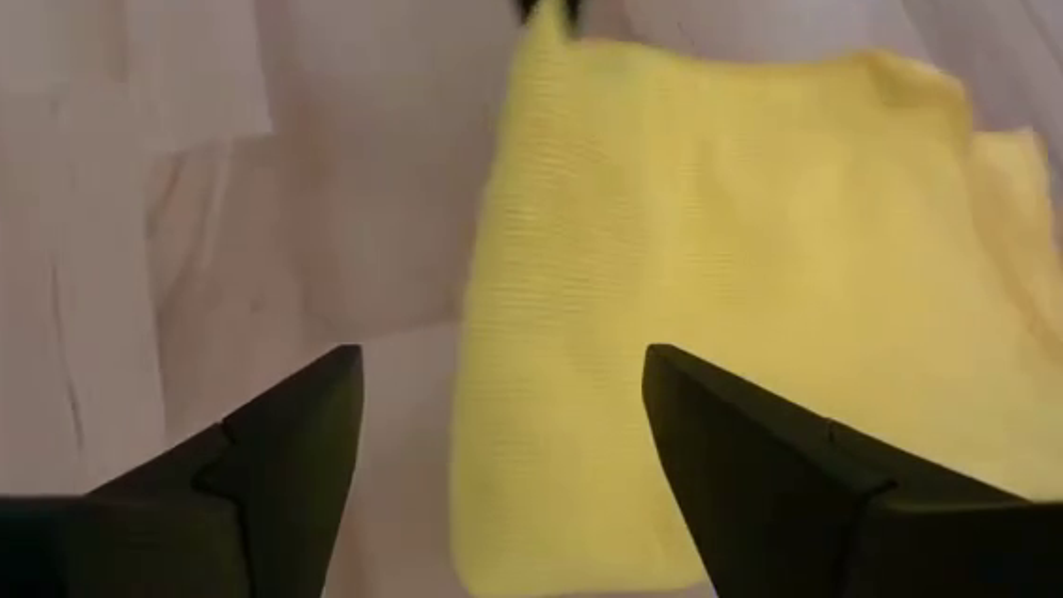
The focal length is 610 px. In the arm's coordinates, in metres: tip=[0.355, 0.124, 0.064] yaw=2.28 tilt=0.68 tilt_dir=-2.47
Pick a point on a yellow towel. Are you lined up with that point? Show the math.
Yellow towel: at (768, 215)
Spot straight below the gripper: (492, 404)
Error right in the image ≈ 0.095 m
Error up in the image ≈ 0.063 m
Image right, in the arm's axes = (cos(yaw), sin(yaw)) = (cos(2.28), sin(2.28)) = (-0.651, 0.759)
Image up, in the arm's axes = (-sin(yaw), cos(yaw)) = (-0.759, -0.651)
Move = error right × image right + error up × image up = 0.095 × (-0.651, 0.759) + 0.063 × (-0.759, -0.651) = (-0.110, 0.031) m
New position = tip + move = (0.355, 0.124) + (-0.110, 0.031) = (0.245, 0.155) m
Length of the move = √((-0.110)² + 0.031²) = 0.114 m
Lined up (within 0.02 m)? 0.114 ≥ 0.02, so no
